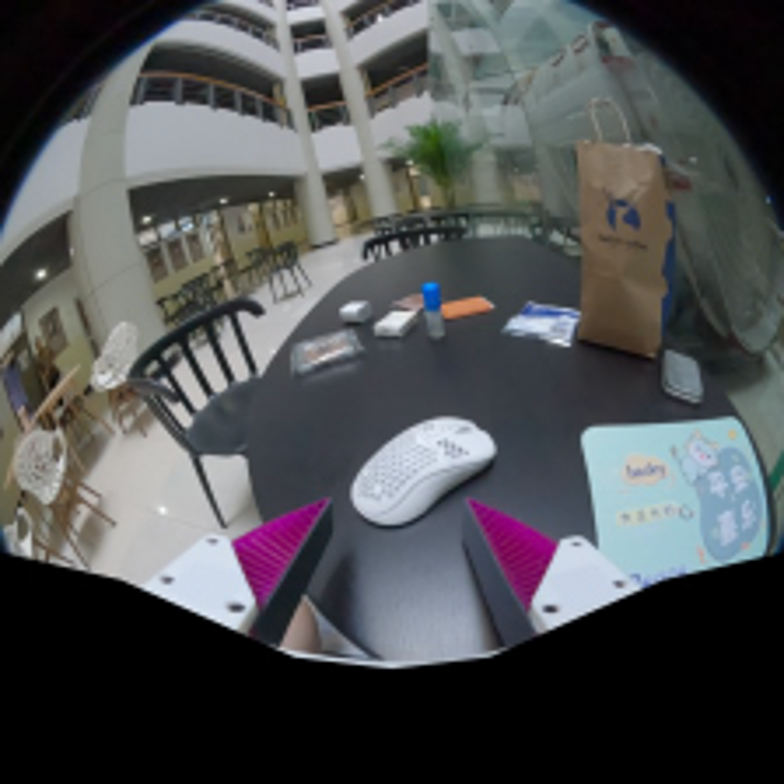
Operator: Taking the white computer mouse as the fixed target, in which direction, right or left, must the brown paper bag seen at x=628, y=229 travel within the frame?
(1) right (2) left
Robot: (2) left
Operator: Judging by the image, which way, down or up, should the white computer mouse go to reach the brown paper bag seen at x=628, y=229?
(1) up (2) down
Robot: (1) up
Operator: Does the width of the white computer mouse fall short of 8.3 cm?
(1) No (2) Yes
Robot: (2) Yes
